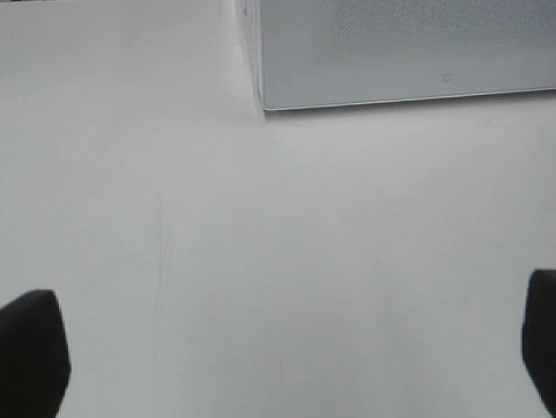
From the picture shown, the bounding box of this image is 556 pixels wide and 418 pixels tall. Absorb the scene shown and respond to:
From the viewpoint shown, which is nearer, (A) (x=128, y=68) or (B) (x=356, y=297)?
(B) (x=356, y=297)

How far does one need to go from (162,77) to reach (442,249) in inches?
13.04

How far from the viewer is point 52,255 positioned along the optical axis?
44.8 centimetres

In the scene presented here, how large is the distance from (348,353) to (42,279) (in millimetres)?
231

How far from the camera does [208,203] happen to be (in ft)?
1.572

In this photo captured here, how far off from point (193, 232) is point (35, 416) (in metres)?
0.350

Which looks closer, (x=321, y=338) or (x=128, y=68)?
(x=321, y=338)

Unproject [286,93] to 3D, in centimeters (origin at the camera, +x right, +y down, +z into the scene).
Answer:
(0.7, -10.5, 51.1)

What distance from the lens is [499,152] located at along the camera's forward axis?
1.681 feet

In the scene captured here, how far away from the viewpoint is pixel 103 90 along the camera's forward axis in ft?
1.887

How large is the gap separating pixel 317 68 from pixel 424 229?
167mm

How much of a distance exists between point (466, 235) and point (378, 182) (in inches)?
3.37

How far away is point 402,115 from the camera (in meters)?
0.545

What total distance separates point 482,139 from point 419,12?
0.136m

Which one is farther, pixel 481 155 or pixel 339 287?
pixel 481 155

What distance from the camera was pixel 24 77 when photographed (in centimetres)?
59.0

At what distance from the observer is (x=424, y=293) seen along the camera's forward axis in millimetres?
421

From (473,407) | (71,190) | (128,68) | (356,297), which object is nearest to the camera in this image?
(473,407)

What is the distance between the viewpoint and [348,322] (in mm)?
408

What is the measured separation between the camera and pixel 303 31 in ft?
1.507

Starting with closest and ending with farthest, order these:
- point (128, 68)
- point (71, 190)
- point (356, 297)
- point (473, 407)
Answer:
1. point (473, 407)
2. point (356, 297)
3. point (71, 190)
4. point (128, 68)

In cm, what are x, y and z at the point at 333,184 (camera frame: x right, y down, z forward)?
(4.8, -2.1, 49.1)

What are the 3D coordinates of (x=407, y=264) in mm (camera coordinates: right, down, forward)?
(99, 43, 438)
